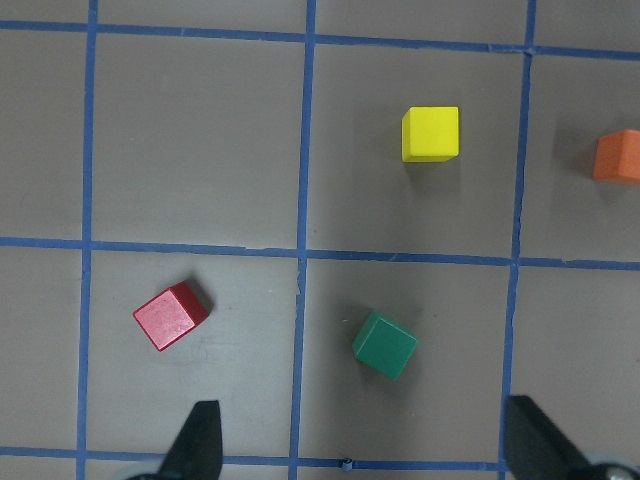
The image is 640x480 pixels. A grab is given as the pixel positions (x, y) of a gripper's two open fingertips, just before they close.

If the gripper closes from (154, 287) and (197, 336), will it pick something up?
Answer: Yes

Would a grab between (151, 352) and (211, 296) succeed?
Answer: Yes

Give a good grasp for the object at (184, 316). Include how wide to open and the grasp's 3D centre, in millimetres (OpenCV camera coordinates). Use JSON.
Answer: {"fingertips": [[162, 278], [179, 352]], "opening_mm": 83, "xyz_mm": [-163, 80, 500]}

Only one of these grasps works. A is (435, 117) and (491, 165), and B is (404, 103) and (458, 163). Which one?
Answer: B

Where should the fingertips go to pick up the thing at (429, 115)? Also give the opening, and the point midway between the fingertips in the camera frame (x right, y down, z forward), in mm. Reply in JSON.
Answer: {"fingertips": [[425, 99], [426, 174]], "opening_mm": 80, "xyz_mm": [111, -112, 498]}

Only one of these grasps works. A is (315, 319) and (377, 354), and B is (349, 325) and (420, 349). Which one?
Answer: B

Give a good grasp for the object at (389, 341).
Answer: [[377, 303], [385, 378]]

